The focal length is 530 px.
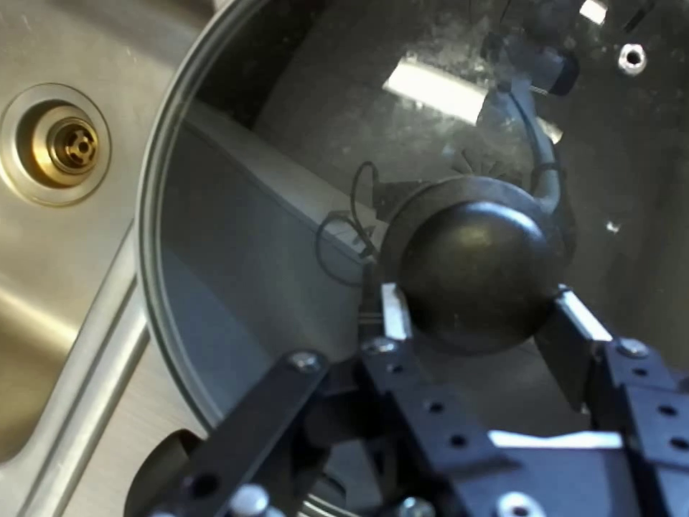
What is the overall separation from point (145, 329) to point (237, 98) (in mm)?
185

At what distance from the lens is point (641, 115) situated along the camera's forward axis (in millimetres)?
195

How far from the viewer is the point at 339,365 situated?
0.411 ft

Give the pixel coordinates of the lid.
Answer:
[669, 266]

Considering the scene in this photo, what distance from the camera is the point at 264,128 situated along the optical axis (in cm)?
21.0

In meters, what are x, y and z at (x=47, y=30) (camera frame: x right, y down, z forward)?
(-0.270, -0.208, 0.498)

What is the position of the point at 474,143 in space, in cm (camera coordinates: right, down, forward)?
(5.0, -4.4, 19.9)

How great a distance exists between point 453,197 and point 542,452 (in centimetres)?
8.4

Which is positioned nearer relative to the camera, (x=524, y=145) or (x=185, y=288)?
(x=524, y=145)

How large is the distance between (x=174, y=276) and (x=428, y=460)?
160 millimetres

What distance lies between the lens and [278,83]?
0.204 metres

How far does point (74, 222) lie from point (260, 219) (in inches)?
14.73

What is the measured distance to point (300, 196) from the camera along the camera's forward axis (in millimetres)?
214

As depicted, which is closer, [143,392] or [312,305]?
[312,305]

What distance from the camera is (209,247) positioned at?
219 mm

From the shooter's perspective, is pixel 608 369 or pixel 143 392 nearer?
pixel 608 369

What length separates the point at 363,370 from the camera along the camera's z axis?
0.120m

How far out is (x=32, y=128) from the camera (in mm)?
529
